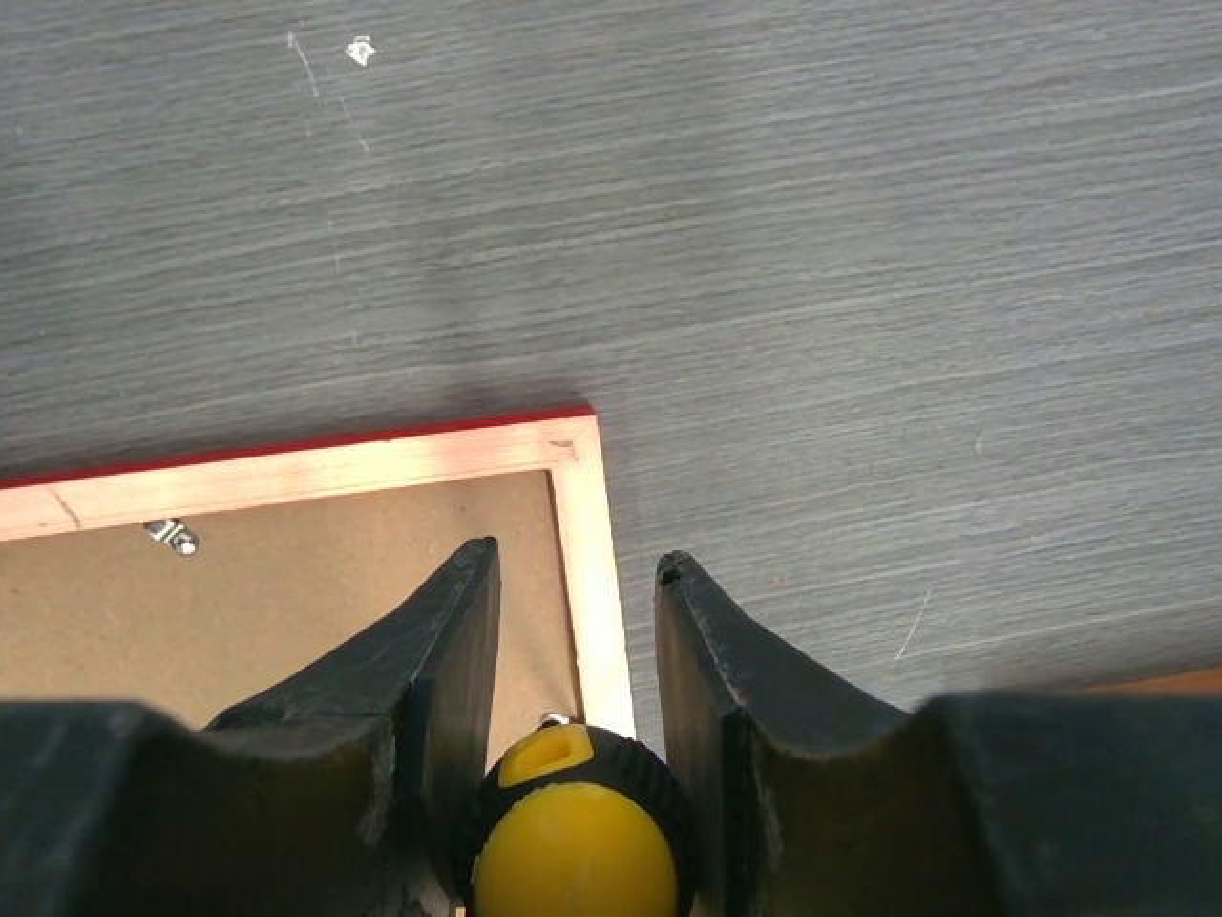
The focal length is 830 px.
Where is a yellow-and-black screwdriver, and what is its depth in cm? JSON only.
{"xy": [571, 845], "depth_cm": 8.6}
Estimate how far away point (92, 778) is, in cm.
3.6
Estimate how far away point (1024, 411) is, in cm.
27.9
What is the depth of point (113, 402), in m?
0.254
